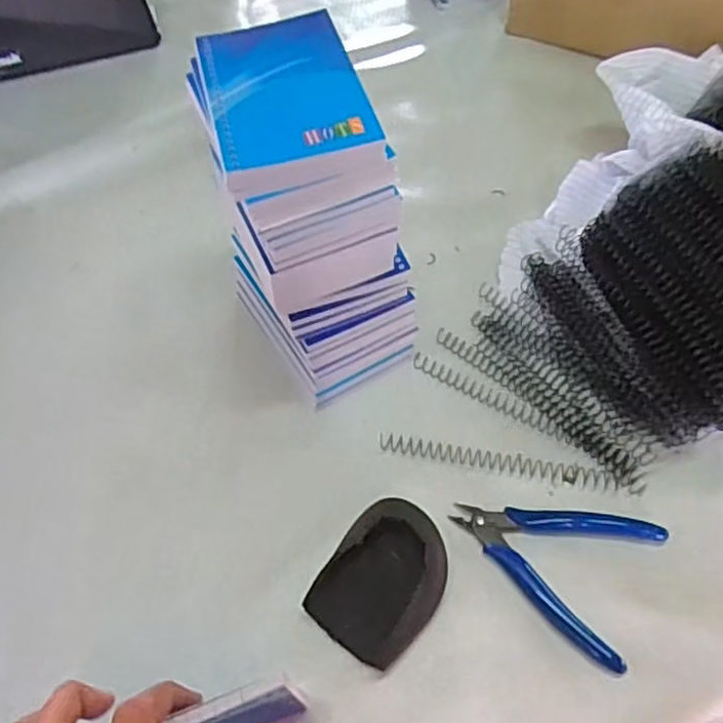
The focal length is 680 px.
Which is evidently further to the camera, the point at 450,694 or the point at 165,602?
the point at 165,602

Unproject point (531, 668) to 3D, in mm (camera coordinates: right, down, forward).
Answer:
(94, 169, 372)

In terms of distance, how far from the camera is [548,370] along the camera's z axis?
0.468 meters

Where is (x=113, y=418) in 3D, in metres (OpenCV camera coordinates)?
(-0.176, 0.041, 0.484)

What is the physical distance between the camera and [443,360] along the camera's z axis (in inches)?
19.17

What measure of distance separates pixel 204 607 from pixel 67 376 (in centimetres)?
20.8

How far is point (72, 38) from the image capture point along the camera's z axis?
69.1 centimetres

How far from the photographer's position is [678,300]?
1.435 feet

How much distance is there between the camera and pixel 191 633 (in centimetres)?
39.9

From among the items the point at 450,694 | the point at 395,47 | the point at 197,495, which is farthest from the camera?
the point at 395,47

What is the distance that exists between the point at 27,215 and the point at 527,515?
0.482 metres

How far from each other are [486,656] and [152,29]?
2.209 feet

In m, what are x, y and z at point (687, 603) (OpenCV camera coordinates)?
(0.186, 0.138, 0.382)

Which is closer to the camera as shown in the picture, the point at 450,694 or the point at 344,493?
the point at 450,694

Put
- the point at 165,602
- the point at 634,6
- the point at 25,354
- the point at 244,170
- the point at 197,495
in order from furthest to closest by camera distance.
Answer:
the point at 634,6
the point at 25,354
the point at 197,495
the point at 165,602
the point at 244,170

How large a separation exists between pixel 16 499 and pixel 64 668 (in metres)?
0.119

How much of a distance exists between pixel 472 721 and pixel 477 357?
234 millimetres

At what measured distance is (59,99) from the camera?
657mm

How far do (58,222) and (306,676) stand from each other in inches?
16.84

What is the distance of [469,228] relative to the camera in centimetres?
56.2

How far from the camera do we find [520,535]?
413mm

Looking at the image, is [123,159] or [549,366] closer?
[549,366]

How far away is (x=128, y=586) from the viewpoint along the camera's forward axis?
0.415m
